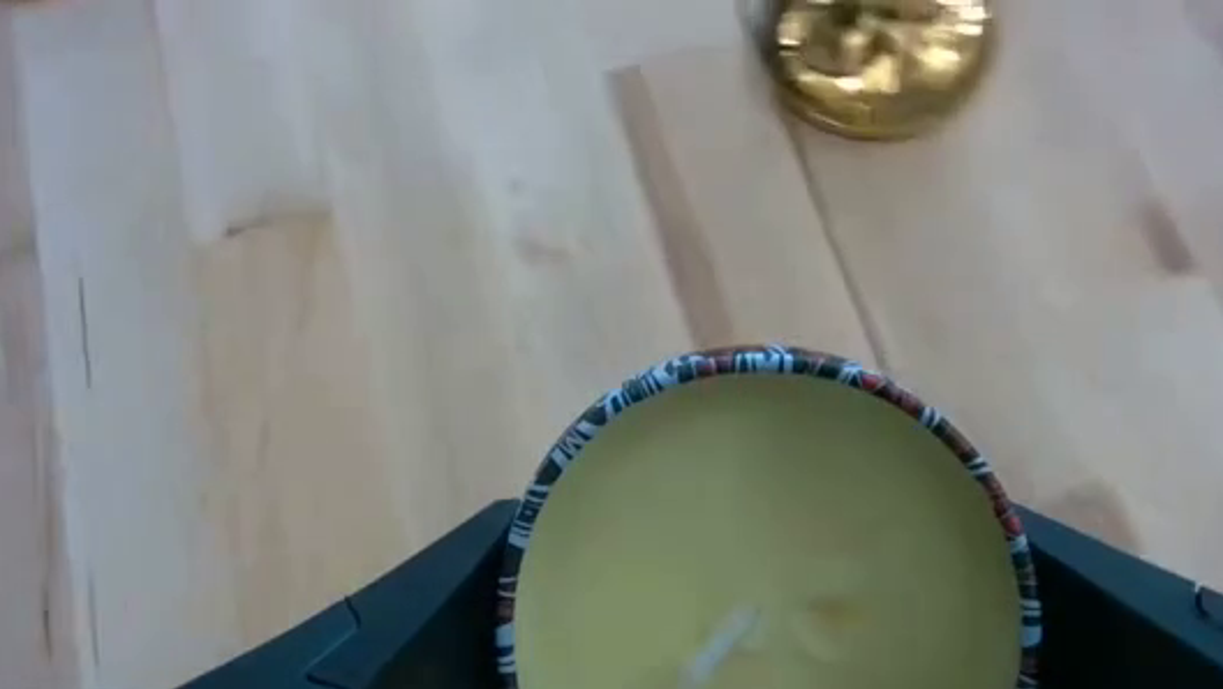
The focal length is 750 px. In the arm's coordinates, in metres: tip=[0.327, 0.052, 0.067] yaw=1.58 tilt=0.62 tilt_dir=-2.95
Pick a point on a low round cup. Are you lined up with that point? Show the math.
Low round cup: pixel (764, 590)
Going straight down, the gripper lands at: (764, 537)
Offset right in the picture: about 0.001 m
Offset up in the picture: about -0.008 m
Picture right, in the arm's axes = (cos(yaw), sin(yaw)) = (cos(1.58), sin(1.58)) = (-0.009, 1.000)
Picture up, in the arm's axes = (-sin(yaw), cos(yaw)) = (-1.000, -0.009)
Move = offset right * picture right + offset up * picture up = 0.001 * (-0.009, 1.000) + (-0.008) * (-1.000, -0.009) = (0.008, 0.001) m
Goal = tip + move = (0.327, 0.052) + (0.008, 0.001) = (0.335, 0.053) m
Length of the move = sqrt(0.008^2 + 0.001^2) = 0.008 m
Lined up (within 0.02 m)? 0.008 < 0.02, so yes
